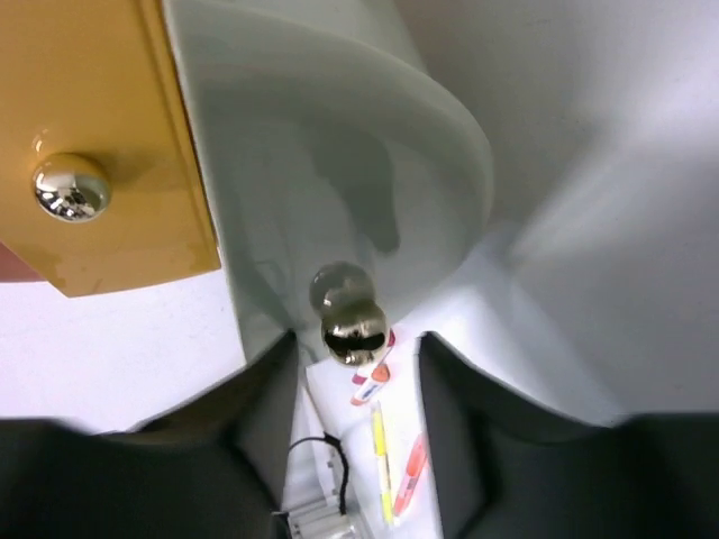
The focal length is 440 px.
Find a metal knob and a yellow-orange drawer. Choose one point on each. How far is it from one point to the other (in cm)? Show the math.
Metal knob: at (71, 184), depth ≈ 13.9 cm
Yellow-orange drawer: at (88, 89), depth ≈ 12.4 cm
Gap in the image plane ≈ 2.8 cm
Depth gap = 13.9 − 12.4 = 1.5 cm
Distance = √(gap in the image plane² + depth gap²) = √(2.8² + 1.5²) = 3.2 cm
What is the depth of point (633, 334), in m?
0.114
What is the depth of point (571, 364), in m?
0.138
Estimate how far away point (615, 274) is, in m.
0.115
